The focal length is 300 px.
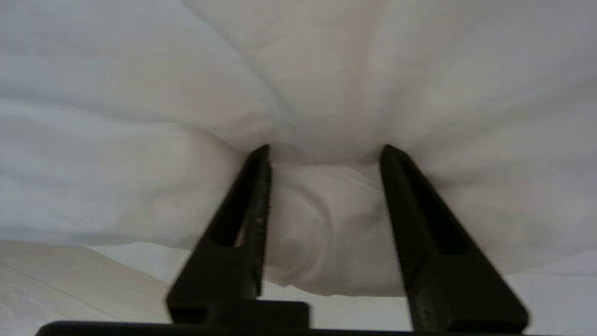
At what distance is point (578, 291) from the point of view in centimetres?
14.7

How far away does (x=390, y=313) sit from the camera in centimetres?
16.3
